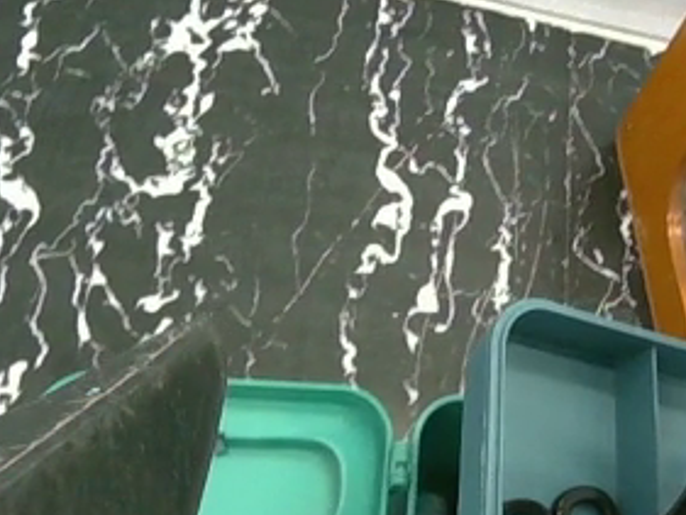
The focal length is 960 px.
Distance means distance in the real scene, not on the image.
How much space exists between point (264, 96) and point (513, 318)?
0.333 m

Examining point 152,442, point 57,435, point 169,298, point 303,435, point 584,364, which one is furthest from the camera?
point 169,298

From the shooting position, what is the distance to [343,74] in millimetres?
659

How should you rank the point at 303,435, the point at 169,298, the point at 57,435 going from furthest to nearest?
the point at 169,298
the point at 303,435
the point at 57,435

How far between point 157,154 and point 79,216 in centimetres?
6.1

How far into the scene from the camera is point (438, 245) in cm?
60.5

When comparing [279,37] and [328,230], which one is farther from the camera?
[279,37]

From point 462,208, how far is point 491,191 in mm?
26

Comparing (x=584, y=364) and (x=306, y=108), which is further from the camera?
(x=306, y=108)

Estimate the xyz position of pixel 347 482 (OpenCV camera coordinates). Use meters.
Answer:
(0.003, 0.098, 0.424)

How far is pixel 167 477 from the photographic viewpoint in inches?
5.18

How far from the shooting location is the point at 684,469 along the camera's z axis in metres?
0.376

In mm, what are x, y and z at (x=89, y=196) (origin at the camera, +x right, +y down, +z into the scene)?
(-146, -36, 588)

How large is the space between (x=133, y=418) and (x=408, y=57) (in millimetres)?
581

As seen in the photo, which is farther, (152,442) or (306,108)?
(306,108)

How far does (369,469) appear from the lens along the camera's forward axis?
1.385ft

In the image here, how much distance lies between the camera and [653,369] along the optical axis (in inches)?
14.75

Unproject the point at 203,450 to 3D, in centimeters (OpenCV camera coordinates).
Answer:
(-2.0, 2.9, 14.8)

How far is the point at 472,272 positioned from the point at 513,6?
0.779ft

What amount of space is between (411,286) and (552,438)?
0.755 feet

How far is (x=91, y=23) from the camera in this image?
0.649m

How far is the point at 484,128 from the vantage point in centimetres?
65.4

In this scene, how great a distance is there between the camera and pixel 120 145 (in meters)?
0.607
